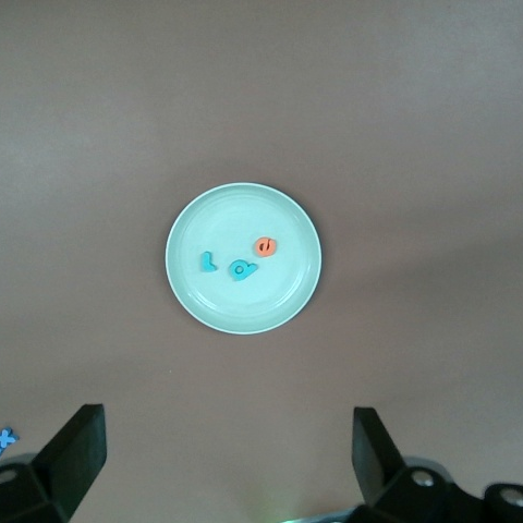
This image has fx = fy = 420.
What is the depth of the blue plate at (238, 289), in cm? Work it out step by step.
Real size ≈ 19.8 cm
Opposite edges: (166, 258), (320, 258)
Apparent size = 320 − 166 = 154 px
Depth = focal length × real size ÷ apparent size = 420 × 19.8 ÷ 154 = 54.0 cm
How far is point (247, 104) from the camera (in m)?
0.518
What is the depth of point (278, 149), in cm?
53.2
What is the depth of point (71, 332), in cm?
58.2
